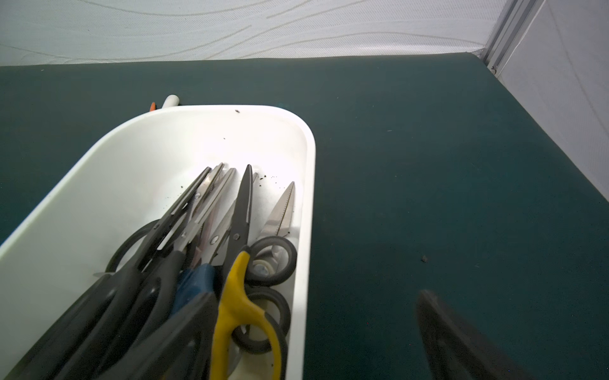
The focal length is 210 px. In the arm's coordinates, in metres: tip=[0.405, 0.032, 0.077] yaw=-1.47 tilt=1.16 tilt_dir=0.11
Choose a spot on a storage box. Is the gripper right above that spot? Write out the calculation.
Storage box: pixel (309, 171)
Spot straight below the gripper: (317, 333)
Error right in the picture ≈ -0.004 m
Error up in the picture ≈ 0.075 m
Picture right, in the arm's axes = (cos(yaw), sin(yaw)) = (cos(-1.47), sin(-1.47)) = (0.101, -0.995)
Picture up, in the arm's axes = (-sin(yaw), cos(yaw)) = (0.995, 0.101)
Move = error right · picture right + error up · picture up = -0.004 · (0.101, -0.995) + 0.075 · (0.995, 0.101) = (0.074, 0.012) m
New position = tip + move = (0.405, 0.032) + (0.074, 0.012) = (0.479, 0.044) m
Distance to move = √(0.074² + 0.012²) = 0.075 m
Lined up (within 0.02 m)? 0.075 ≥ 0.02, so no
